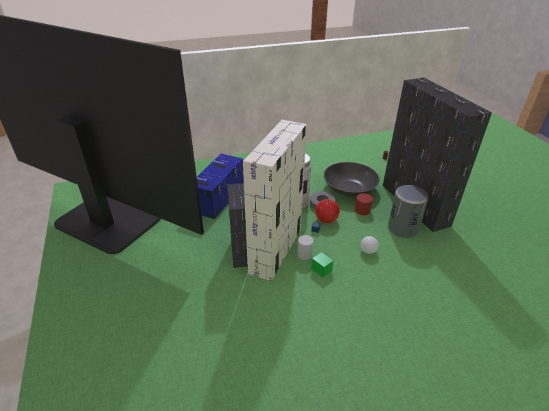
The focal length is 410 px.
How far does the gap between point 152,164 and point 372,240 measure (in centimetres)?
50.0

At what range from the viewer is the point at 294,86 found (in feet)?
4.917

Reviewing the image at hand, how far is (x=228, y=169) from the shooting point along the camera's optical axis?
1053 millimetres

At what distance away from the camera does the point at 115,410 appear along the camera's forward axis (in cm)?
64.4

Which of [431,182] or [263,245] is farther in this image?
[431,182]

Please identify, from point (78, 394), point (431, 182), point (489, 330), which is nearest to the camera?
point (78, 394)

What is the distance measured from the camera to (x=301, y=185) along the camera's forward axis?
0.904 metres

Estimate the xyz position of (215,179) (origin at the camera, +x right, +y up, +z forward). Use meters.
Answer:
(-0.146, 0.064, 1.014)

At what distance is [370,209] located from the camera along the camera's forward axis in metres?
1.047

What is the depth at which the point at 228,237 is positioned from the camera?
974 millimetres

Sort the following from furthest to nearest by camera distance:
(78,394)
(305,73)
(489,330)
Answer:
1. (305,73)
2. (489,330)
3. (78,394)

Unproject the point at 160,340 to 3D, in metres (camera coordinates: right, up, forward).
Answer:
(-0.210, -0.249, 0.746)

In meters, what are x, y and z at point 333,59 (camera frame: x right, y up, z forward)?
(0.214, 0.533, 1.486)

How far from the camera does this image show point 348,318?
0.788m

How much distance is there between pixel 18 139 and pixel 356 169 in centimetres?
89.3

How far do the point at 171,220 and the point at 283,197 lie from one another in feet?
0.829

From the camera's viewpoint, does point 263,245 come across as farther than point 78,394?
Yes

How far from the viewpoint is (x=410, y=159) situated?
101.4 centimetres

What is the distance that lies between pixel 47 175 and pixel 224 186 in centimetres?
203.9

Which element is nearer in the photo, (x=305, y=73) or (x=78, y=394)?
(x=78, y=394)

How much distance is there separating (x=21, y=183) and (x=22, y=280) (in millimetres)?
882

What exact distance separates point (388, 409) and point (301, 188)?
465 millimetres

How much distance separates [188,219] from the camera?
0.839 m
